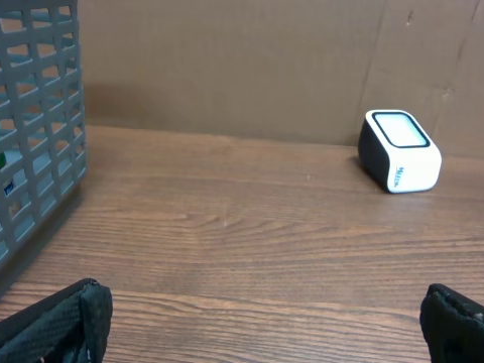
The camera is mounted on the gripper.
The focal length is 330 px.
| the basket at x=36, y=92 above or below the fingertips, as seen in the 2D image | above |
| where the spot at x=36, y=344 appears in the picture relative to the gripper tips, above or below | below |
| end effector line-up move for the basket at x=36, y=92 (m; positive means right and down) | (-0.191, -0.020) |
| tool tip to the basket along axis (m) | 0.208 |
